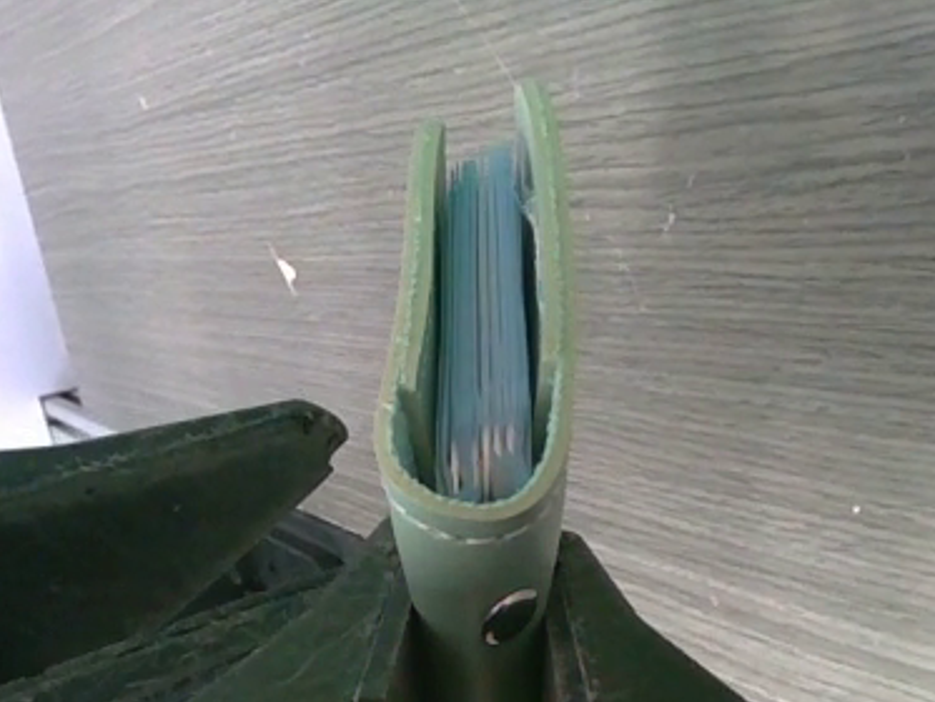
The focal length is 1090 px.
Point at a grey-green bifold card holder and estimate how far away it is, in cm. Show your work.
Pixel: (470, 434)
Edges: (391, 512), (559, 518)
Span in pixels = √((559 - 391)² + (518 - 512)²) = 168 px
True span ≈ 1.5 cm
Depth = focal length · true span / span in pixels = 1090 · 1.5 / 168 = 9.7 cm
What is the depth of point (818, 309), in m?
0.211
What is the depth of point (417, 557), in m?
0.103
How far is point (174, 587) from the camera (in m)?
0.178
